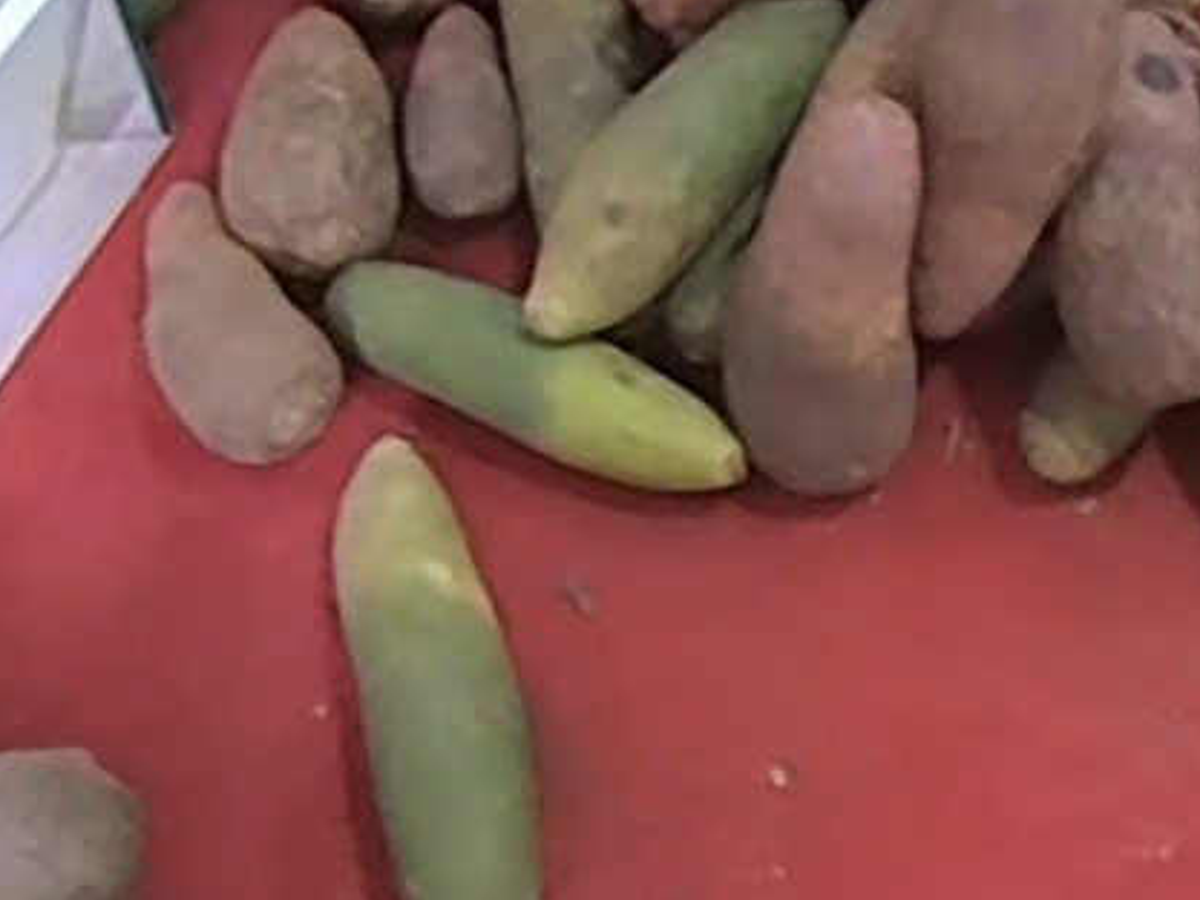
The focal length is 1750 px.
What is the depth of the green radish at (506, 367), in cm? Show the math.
Edges: (332, 280), (741, 480)
Physical size ≈ 19.3 cm
Apparent size = √((741 − 332)² + (480 − 280)²) = 455 px
Depth = focal length × physical size / apparent size = 1750 × 19.3 / 455 = 74.2 cm
